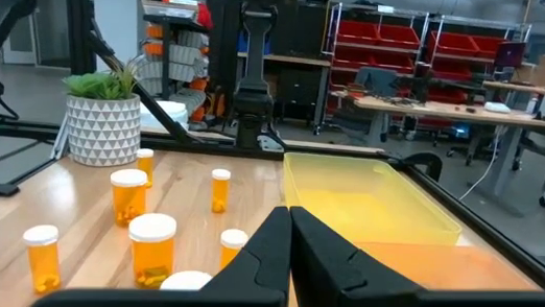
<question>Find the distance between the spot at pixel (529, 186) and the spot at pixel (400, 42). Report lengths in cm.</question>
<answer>212.0 centimeters.</answer>
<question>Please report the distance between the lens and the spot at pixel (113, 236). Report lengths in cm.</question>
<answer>40.6 centimeters.</answer>
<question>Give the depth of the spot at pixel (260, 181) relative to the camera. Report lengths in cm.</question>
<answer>63.7 centimeters.</answer>
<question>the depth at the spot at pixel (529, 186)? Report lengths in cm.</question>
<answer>347.3 centimeters.</answer>
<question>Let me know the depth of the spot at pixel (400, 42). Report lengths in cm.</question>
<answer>427.9 centimeters.</answer>
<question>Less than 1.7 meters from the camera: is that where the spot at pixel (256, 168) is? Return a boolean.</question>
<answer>True</answer>
